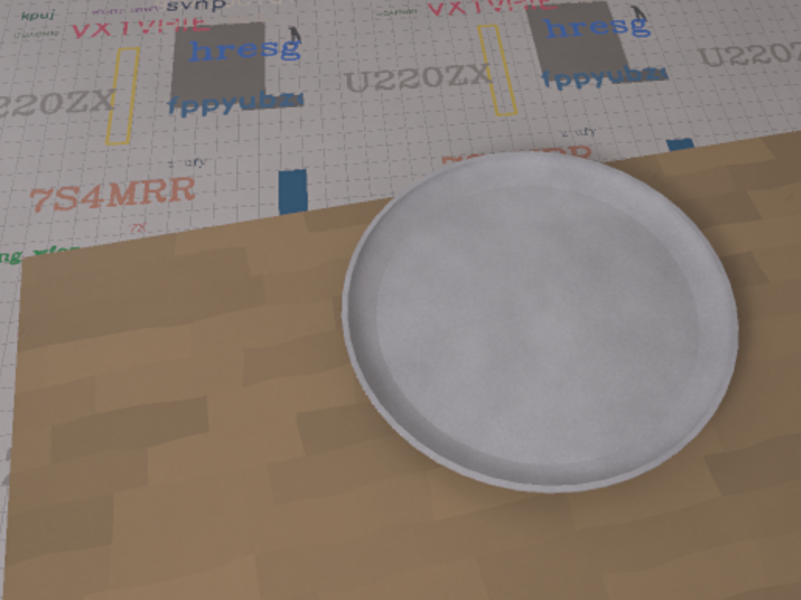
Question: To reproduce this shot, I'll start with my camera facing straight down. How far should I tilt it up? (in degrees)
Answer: 32

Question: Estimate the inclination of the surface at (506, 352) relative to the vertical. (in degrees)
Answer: 90

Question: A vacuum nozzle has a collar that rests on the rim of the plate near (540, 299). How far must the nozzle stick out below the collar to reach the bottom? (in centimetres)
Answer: 0.8

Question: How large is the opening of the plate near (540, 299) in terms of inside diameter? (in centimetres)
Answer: 14.0

